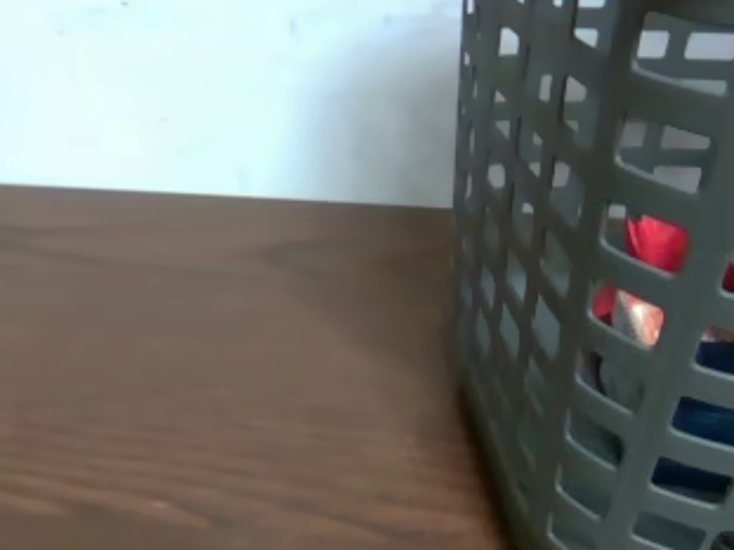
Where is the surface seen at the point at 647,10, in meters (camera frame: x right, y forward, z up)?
(0.059, 0.177, 0.056)

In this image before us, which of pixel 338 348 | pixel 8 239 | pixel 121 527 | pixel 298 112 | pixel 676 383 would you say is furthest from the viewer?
pixel 298 112

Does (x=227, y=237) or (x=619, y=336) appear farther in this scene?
(x=227, y=237)

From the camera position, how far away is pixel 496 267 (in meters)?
0.304

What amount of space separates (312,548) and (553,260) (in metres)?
0.153

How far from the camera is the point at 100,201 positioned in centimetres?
59.1

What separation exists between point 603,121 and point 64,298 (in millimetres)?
360

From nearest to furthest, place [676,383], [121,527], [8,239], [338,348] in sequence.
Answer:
[676,383]
[121,527]
[338,348]
[8,239]

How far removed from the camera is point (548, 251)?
0.824 ft

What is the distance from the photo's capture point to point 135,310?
1.494ft

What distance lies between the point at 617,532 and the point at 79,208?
46.2cm

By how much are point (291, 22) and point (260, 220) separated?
145 mm

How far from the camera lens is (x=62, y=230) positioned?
54.0 centimetres

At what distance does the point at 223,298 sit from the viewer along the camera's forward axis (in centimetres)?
47.7

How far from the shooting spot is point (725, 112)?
0.171 m

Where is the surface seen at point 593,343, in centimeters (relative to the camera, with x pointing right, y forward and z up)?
(6.2, 22.4, -1.9)

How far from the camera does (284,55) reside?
56.8 centimetres

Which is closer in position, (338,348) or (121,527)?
(121,527)

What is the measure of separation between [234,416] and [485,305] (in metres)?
0.138

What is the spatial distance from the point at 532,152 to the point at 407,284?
0.857 ft

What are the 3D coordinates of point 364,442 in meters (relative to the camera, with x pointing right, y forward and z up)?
(-0.002, 0.373, -0.082)

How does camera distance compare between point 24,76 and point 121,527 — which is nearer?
point 121,527

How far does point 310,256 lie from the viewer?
0.540m
